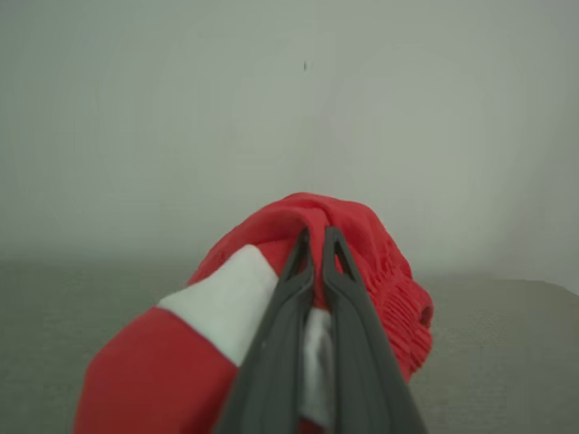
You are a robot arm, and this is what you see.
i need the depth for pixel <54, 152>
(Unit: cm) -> Roughly 36.7 cm from the viewpoint.
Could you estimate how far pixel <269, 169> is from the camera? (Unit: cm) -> Depth: 44.3 cm.
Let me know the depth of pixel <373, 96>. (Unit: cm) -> 41.1 cm.
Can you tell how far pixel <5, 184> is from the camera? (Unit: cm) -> About 36.9 cm from the camera.
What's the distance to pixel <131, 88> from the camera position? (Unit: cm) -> The camera is 35.4 cm from pixel <131, 88>.
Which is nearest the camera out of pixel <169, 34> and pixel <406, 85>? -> Pretty sure it's pixel <169, 34>.
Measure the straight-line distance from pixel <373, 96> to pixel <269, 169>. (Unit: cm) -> Straight line: 18.4 cm.
